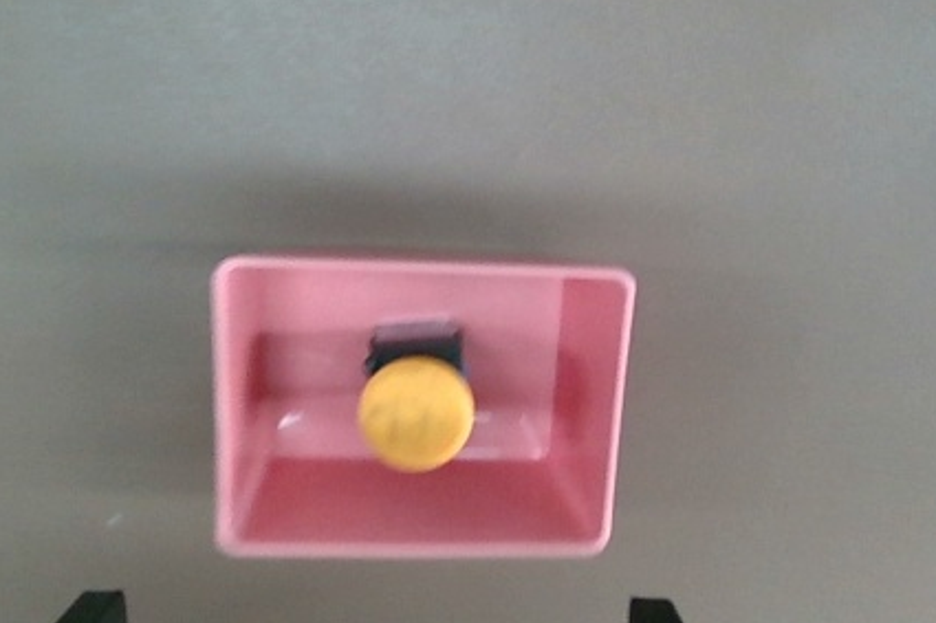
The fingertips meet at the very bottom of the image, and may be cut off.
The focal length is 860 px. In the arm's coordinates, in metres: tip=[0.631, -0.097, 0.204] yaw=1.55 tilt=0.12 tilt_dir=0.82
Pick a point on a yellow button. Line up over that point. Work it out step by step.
Yellow button: at (419, 403)
Where the gripper would land: (371, 414)
Offset right in the picture: about 0.016 m
Offset up in the picture: about 0.003 m
Picture right, in the arm's axes = (cos(yaw), sin(yaw)) = (cos(1.55), sin(1.55)) = (0.021, 1.000)
Picture up, in the arm's axes = (-sin(yaw), cos(yaw)) = (-1.000, 0.021)
Move = offset right * picture right + offset up * picture up = 0.016 * (0.021, 1.000) + 0.003 * (-1.000, 0.021) = (-0.003, 0.016) m
New position = tip + move = (0.631, -0.097) + (-0.003, 0.016) = (0.628, -0.081) m
Distance to move = sqrt((-0.003)^2 + 0.016^2) = 0.016 m
Lined up already (within 0.02 m)? 0.016 < 0.02, so yes
